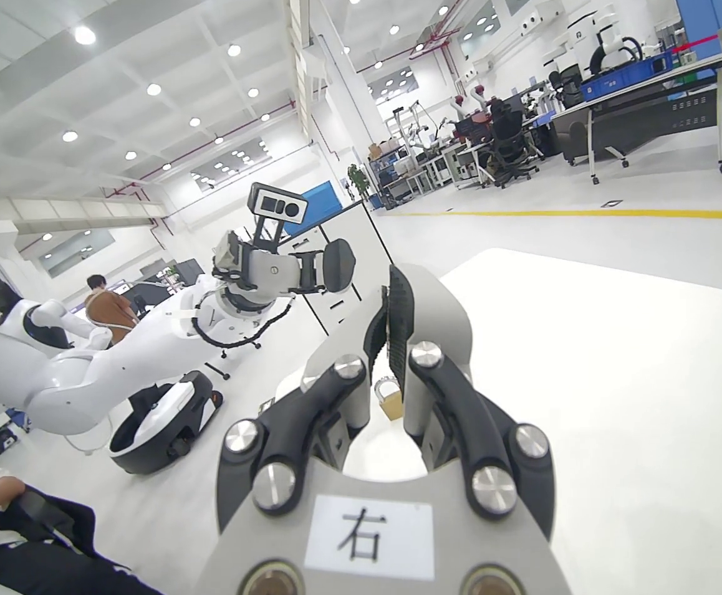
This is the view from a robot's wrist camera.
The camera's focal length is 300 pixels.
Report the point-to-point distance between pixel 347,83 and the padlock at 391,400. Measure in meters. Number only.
6.0
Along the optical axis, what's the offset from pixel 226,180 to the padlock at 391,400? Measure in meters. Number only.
-5.7
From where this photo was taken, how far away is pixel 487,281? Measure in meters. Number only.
0.6
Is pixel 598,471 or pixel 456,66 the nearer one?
pixel 598,471
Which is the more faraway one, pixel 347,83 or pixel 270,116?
pixel 270,116
